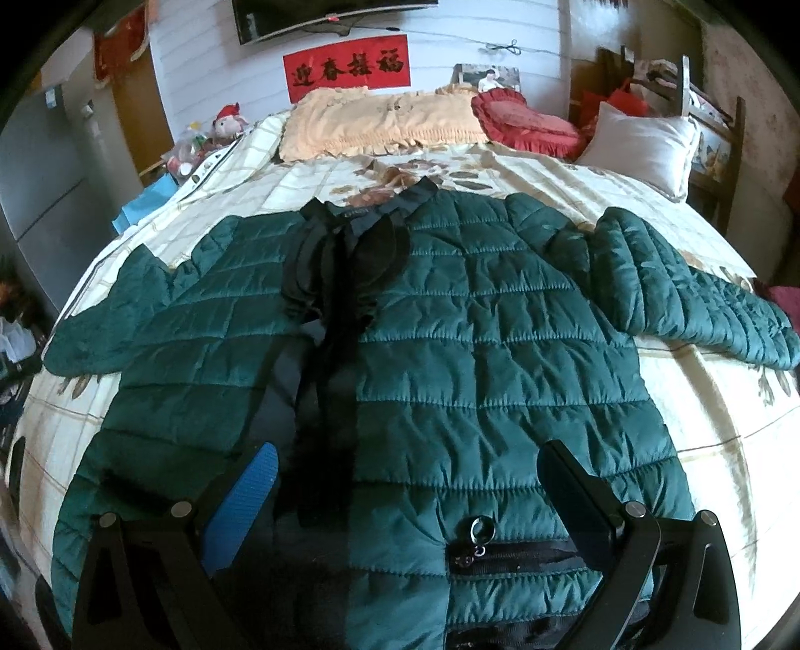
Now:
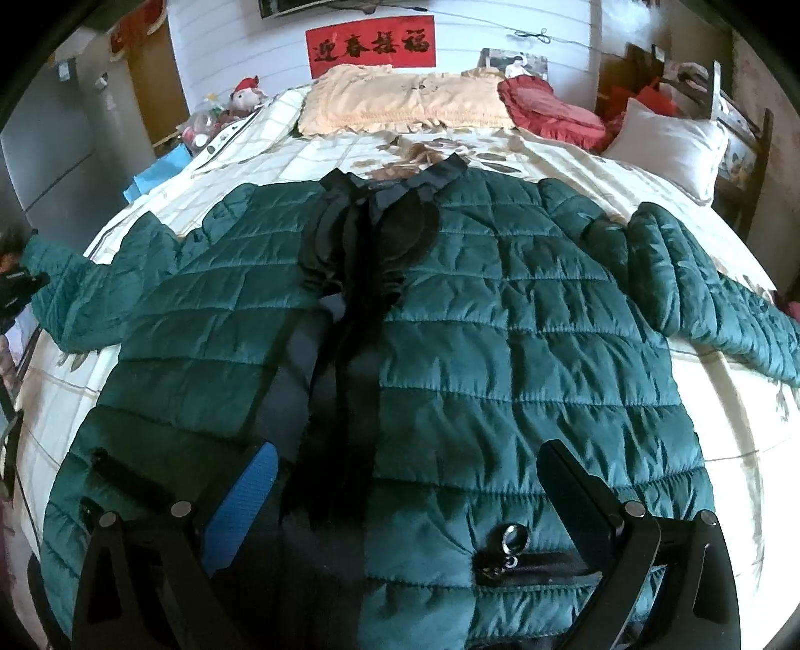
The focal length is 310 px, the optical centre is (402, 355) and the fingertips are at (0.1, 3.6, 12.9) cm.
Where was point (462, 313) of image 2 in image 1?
[429, 330]
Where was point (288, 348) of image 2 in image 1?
[274, 371]
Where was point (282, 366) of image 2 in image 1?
[269, 386]
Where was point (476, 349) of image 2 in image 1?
[442, 362]
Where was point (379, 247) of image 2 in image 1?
[354, 273]
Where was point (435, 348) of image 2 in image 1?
[404, 364]
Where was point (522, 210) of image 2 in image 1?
[488, 227]
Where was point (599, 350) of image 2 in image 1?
[561, 355]
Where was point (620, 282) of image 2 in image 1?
[583, 288]
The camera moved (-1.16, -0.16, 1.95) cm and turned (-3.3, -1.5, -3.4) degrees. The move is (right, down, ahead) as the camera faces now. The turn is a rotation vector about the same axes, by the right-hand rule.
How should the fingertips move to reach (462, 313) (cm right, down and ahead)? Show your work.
Match in image 1: (429, 330)
Lens distortion: small
Without the rotation = (429, 330) rotated by (3.3, 1.5, 3.4) degrees = (439, 314)
Disparity in x = 439 - 462 = -23 px
Pixels from centre = 439 - 402 = 37 px
Depth = (focal length * move right - pixels from centre * move ahead) / disparity = (310 * (-1.16) - 37 * 1.95) / (-23) = (-359.6 - 72.15) / (-23) = -431.75 / (-23) = 18.8 cm
Right of the camera = (x - centre x) * depth / focal length = (462 - 402) * 18.8 / 310 = 3.6 cm
Down from the camera = (y - centre y) * depth / focal length = (313 - 355) * 18.8 / 310 = -2.5 cm
Offset = (right, down, depth) - fingertips = (3.6, -2.5, 18.8) - (0.1, 3.6, 12.9) = (3.5, -6.1, 5.9) cm
If I closed now, would that point be between the fingertips? no
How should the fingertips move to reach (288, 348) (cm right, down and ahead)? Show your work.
Match in image 1: (274, 371)
Lens distortion: small
Without the rotation = (274, 371) rotated by (3.3, 1.5, 3.4) degrees = (283, 346)
Disparity in x = 283 - 288 = -5 px, too small to triangulate
Depth ~ 15.8 cm
Right of the camera ~ -6.2 cm
Down from the camera ~ -0.3 cm
Offset = (right, down, depth) - fingertips = (-6.2, -0.3, 15.8) - (0.1, 3.6, 12.9) = (-6.3, -3.9, 2.9) cm
If I closed now, would that point be between the fingertips? no
